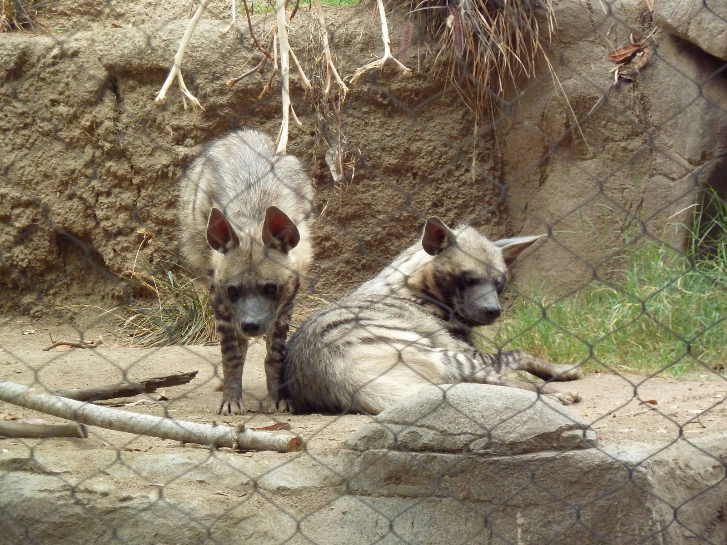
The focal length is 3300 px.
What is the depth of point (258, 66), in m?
9.770
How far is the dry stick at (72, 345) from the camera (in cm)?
950.0
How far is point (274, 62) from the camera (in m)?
9.775
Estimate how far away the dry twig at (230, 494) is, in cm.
665.0
